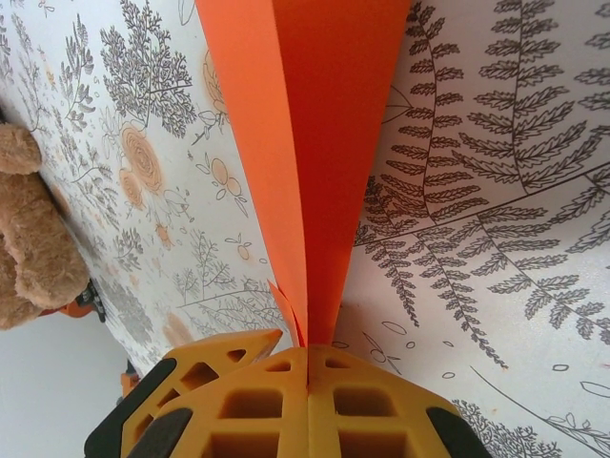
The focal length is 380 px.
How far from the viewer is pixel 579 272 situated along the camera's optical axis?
0.08 meters

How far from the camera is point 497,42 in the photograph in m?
0.07

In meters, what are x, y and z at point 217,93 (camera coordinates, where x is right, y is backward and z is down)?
(-0.034, -0.143, -0.051)

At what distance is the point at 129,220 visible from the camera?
0.937ft

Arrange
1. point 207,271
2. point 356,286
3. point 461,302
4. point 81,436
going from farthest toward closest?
point 81,436, point 207,271, point 356,286, point 461,302

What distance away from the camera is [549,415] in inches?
4.25

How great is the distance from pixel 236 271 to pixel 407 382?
5.51 inches

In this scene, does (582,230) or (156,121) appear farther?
(156,121)

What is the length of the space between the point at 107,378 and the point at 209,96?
2.247ft

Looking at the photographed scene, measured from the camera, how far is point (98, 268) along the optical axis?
443 millimetres

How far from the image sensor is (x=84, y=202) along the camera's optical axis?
0.35 m

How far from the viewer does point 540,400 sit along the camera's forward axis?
0.11 metres

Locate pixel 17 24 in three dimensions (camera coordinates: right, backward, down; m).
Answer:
(-0.196, -0.254, -0.139)

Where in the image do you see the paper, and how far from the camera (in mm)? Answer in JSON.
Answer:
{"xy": [324, 143], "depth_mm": 97}

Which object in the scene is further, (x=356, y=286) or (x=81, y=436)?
(x=81, y=436)

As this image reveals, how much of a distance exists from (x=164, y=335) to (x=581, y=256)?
0.37 metres

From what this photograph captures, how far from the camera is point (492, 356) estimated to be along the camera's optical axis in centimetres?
11.2
